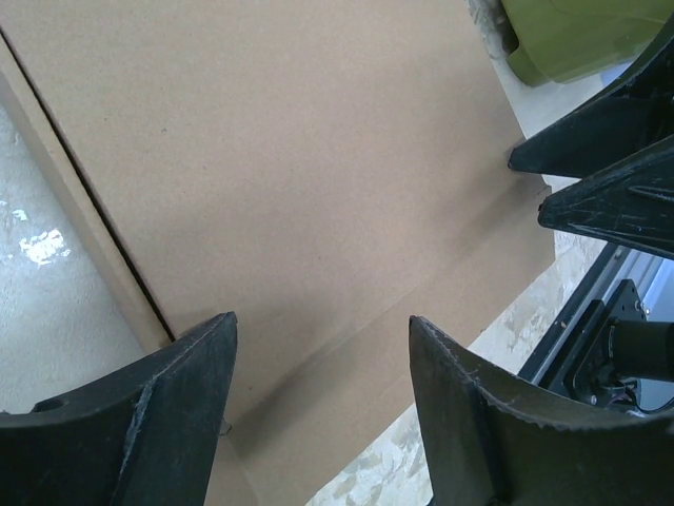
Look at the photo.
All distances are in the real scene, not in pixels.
Question: Based on this photo, what's the distance between the point at column 572, row 65 and the point at column 350, row 271?
Answer: 342 millimetres

Question: Check whether the distance from the camera to the point at column 61, row 34 exceeds 57 millimetres.
Answer: yes

Question: Work out which of the point at column 572, row 65 and the point at column 95, row 292 is closer to the camera.
Answer: the point at column 95, row 292

Question: What depth does the camera see the point at column 187, row 357 at?
Answer: 102 millimetres

Question: What distance is the point at column 350, row 271 from the camera at?
Answer: 195 millimetres

Question: What's the difference between how far the point at column 627, row 362 is and how far the point at column 117, row 278 is from the camera?
Answer: 292 millimetres

